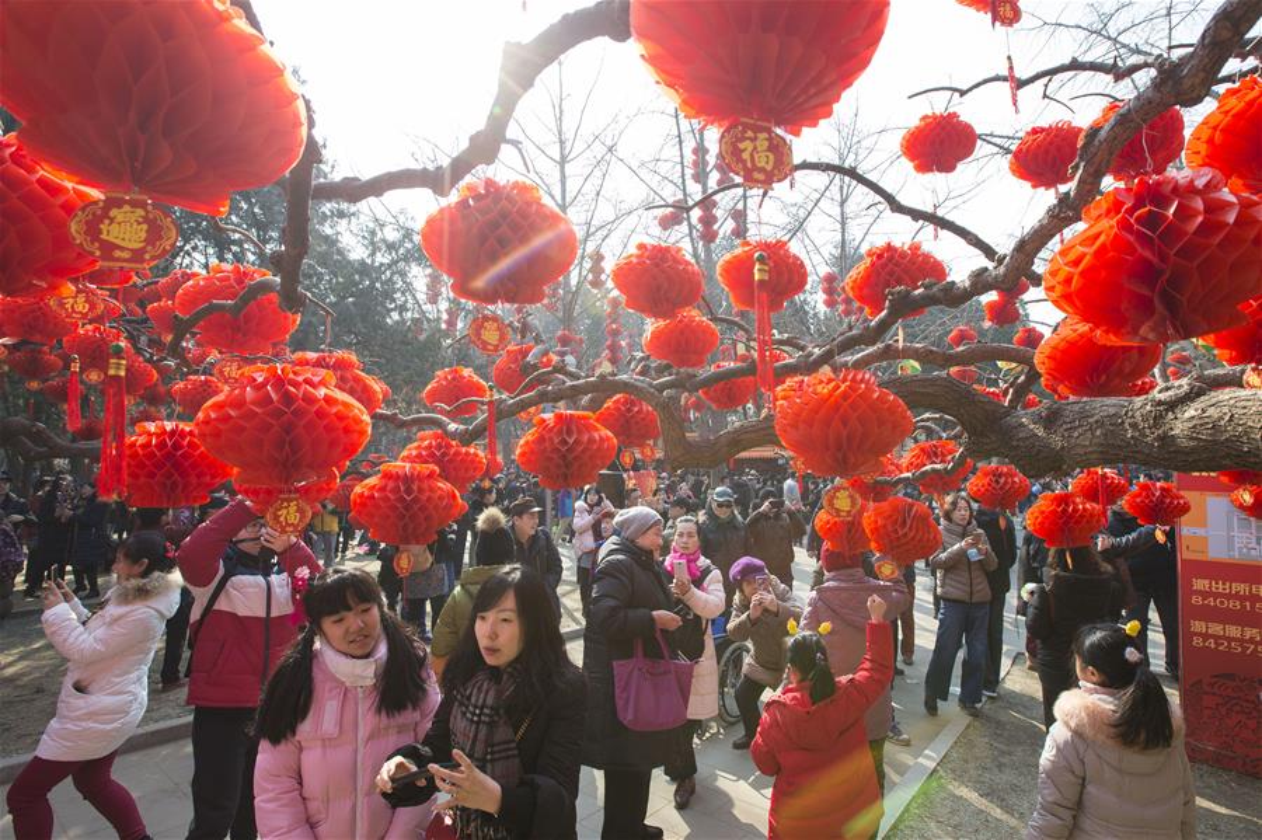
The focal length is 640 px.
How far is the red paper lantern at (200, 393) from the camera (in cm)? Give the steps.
Edge pixels: (181, 413), (216, 378)
True size ~ 35.0 cm
Apparent size = sqrt((216 - 181)**2 + (413 - 378)**2) = 49 px
Distance = focal length * true size / apparent size = 640 * 35.0 / 49 = 457.1 cm
